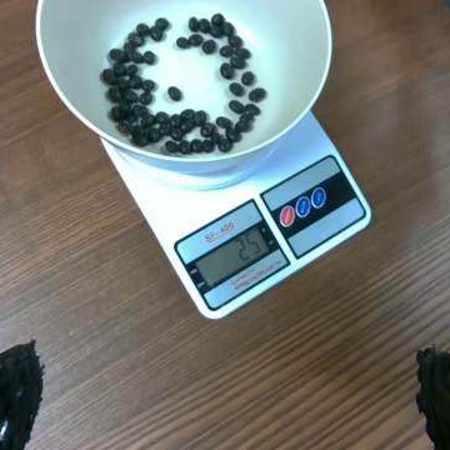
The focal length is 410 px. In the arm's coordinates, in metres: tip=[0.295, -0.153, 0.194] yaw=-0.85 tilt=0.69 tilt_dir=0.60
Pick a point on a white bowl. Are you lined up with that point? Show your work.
White bowl: at (283, 29)
Going straight down, the gripper lands at: (208, 336)
Gap right in the picture ≈ 0.045 m
Gap up in the picture ≈ 0.208 m
Picture right, in the arm's axes = (cos(yaw), sin(yaw)) = (cos(-0.85), sin(-0.85)) = (0.660, -0.751)
Picture up, in the arm's axes = (-sin(yaw), cos(yaw)) = (0.751, 0.660)
Move = gap right · picture right + gap up · picture up = 0.045 · (0.660, -0.751) + 0.208 · (0.751, 0.660) = (0.186, 0.103) m
Goal = tip + move = (0.295, -0.153) + (0.186, 0.103) = (0.481, -0.050) m
Length of the move = √(0.186² + 0.103²) = 0.213 m
Lined up (within 0.02 m)? 0.213 ≥ 0.02, so no
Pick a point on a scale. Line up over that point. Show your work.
Scale: at (246, 223)
Going straight down, the gripper lands at: (208, 336)
Gap right in the picture ≈ 0.025 m
Gap up in the picture ≈ 0.080 m
Picture right, in the arm's axes = (cos(yaw), sin(yaw)) = (cos(-0.85), sin(-0.85)) = (0.660, -0.751)
Picture up, in the arm's axes = (-sin(yaw), cos(yaw)) = (0.751, 0.660)
Move = gap right · picture right + gap up · picture up = 0.025 · (0.660, -0.751) + 0.080 · (0.751, 0.660) = (0.077, 0.034) m
Goal = tip + move = (0.295, -0.153) + (0.077, 0.034) = (0.372, -0.119) m
Length of the move = √(0.077² + 0.034²) = 0.084 m
Lined up to begin with (within 0.02 m)? 0.084 ≥ 0.02, so no
